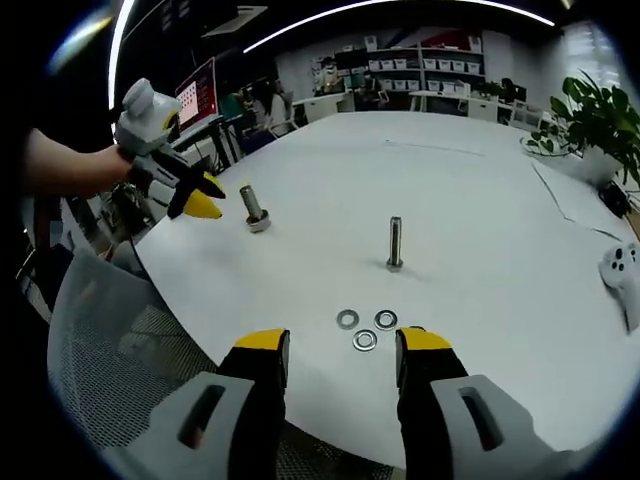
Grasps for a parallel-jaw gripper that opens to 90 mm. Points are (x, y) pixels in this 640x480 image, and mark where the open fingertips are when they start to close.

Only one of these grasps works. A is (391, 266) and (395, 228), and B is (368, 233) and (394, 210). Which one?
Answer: A

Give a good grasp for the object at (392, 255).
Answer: [[384, 249], [405, 239]]

